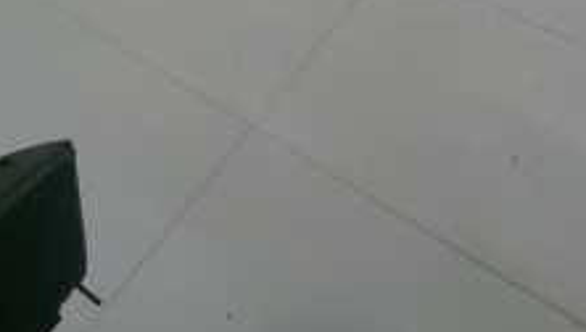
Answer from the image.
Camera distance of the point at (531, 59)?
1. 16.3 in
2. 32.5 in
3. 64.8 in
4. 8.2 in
4
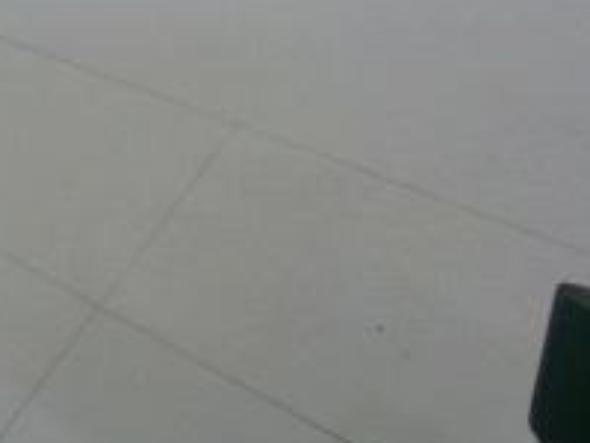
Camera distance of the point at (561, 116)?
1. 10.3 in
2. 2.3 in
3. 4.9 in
1
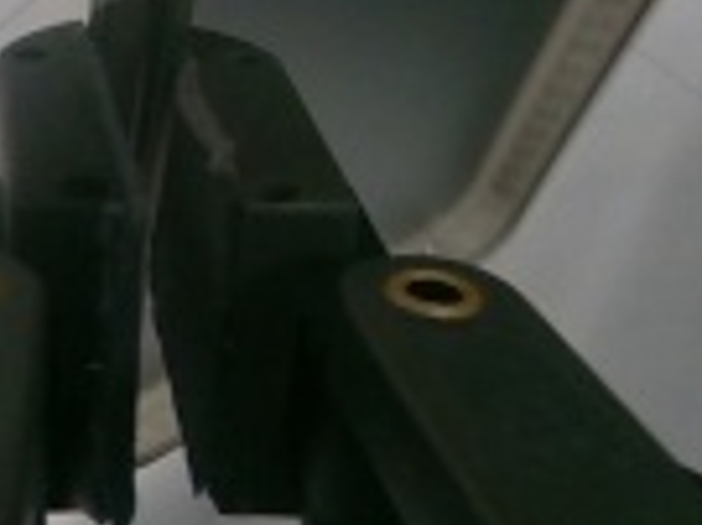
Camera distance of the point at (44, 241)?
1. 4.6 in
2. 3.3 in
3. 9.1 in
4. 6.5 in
2
